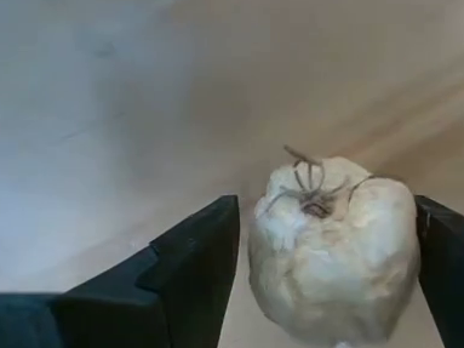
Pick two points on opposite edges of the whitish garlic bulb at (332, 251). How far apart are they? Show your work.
Real span ≈ 4.5 cm
Edges: (296, 337), (367, 170)
Span in pixels = √((367 - 296)² + (337 - 170)²) = 181 px
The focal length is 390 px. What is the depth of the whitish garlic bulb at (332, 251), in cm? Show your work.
Depth = focal length × real span / span in pixels = 390 × 4.5 / 181 = 9.7 cm
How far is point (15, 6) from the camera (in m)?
0.098
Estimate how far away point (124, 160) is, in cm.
11.1
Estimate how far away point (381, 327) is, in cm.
9.0
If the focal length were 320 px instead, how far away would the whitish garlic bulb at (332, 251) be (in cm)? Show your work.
Depth = focal length × real span / span in pixels = 320 × 4.5 / 181 = 8.0 cm
